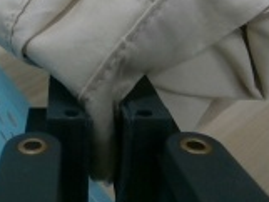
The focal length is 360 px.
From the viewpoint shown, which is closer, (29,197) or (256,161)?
(29,197)

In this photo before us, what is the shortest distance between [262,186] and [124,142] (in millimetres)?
166

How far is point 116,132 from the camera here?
0.091 metres

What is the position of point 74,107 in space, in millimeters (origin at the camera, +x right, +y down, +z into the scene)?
(-14, 2, 84)

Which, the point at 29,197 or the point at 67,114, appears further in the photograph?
the point at 67,114

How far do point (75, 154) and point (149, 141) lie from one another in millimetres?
16

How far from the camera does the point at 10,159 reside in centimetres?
6.5

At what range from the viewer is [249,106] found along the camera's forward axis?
0.265 metres

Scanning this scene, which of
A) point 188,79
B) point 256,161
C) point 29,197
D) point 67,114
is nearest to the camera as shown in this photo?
point 29,197

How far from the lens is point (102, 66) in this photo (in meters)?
0.084

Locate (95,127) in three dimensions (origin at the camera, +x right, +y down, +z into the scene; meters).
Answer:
(-0.009, 0.006, 0.088)

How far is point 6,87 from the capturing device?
0.519ft

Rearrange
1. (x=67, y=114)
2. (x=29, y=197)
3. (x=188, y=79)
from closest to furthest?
(x=29, y=197) < (x=67, y=114) < (x=188, y=79)

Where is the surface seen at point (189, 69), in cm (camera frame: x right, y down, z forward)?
(1.5, -0.9, 10.8)

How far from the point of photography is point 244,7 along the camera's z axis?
87 mm

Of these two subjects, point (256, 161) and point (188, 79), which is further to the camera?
point (256, 161)

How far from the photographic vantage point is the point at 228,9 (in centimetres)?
8.8

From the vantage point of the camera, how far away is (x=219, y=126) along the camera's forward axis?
0.251 m

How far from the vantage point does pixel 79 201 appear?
85mm

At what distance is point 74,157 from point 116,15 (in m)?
0.033

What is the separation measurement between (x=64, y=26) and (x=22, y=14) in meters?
0.011

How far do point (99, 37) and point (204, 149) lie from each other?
0.108ft

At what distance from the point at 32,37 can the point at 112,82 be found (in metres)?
0.023
